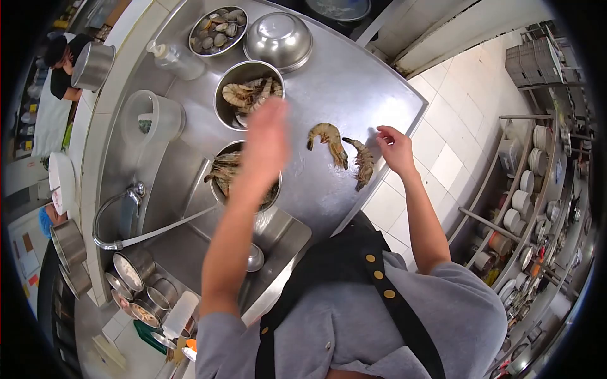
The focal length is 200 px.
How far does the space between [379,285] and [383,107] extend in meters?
0.432

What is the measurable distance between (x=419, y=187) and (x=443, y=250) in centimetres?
15.3

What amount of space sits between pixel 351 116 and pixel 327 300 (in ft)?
1.381

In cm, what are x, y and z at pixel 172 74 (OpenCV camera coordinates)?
(-37.3, -31.0, 39.3)

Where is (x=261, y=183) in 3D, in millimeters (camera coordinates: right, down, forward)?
(-62, -2, 275)

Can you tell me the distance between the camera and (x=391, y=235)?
1.343m

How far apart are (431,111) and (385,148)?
1.275m

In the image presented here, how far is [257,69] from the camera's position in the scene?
15.67 inches

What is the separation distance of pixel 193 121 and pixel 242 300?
2.357ft

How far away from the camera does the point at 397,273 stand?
0.272 meters

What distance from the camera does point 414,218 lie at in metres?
0.371

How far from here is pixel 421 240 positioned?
0.355m

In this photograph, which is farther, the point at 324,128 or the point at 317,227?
the point at 317,227

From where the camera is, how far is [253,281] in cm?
83.0

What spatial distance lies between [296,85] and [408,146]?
1.010 ft

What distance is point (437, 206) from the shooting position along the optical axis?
1.438m

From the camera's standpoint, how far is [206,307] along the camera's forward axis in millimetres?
259

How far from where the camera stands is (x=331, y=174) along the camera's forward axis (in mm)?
501

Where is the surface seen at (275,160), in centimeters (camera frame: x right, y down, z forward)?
(-4.2, -3.4, 27.6)
